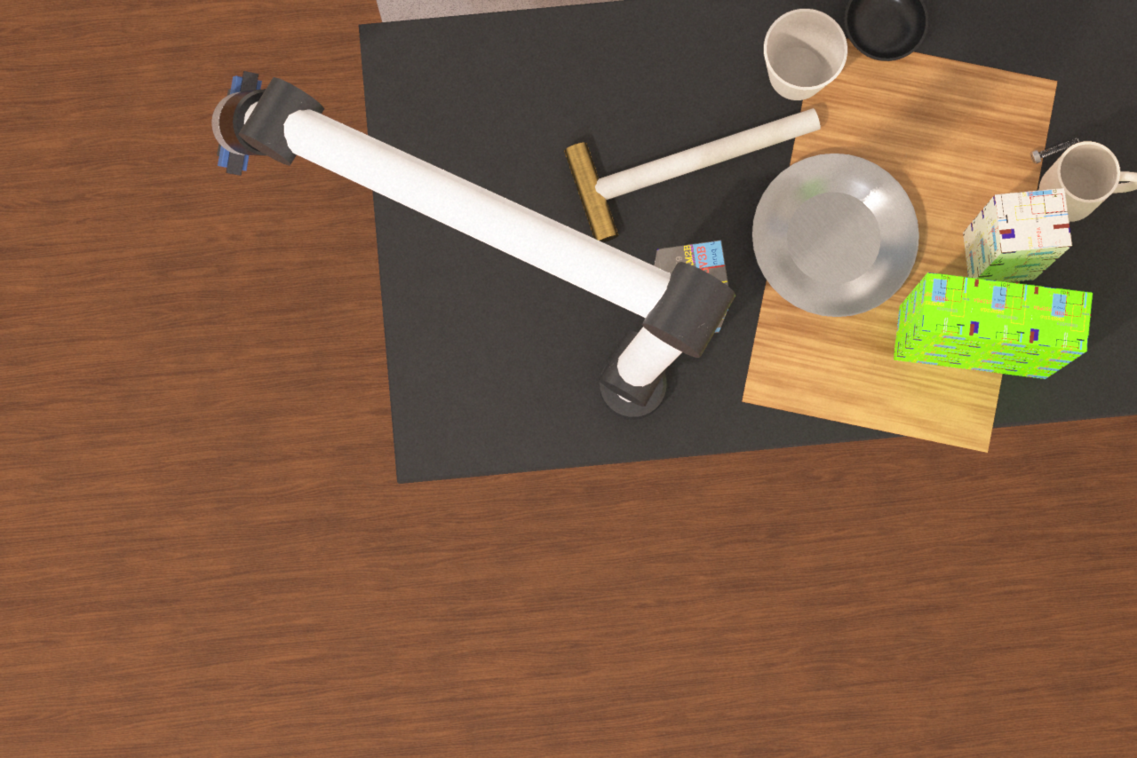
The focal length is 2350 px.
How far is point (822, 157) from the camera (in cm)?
259.8
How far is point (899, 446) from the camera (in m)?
3.499
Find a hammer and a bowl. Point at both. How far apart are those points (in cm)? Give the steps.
Hammer: pixel (671, 166), depth ≈ 259.3 cm
Bowl: pixel (886, 27), depth ≈ 263.6 cm
Offset across the image ≈ 29.1 cm
Depth offset = 263.6 - 259.3 = 4.3 cm
Distance = √(offset across the image² + depth offset²) = √(29.1² + 4.3²) = 29.4 cm
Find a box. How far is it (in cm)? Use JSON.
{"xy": [1017, 235], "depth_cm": 240.4}
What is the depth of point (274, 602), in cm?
346.9
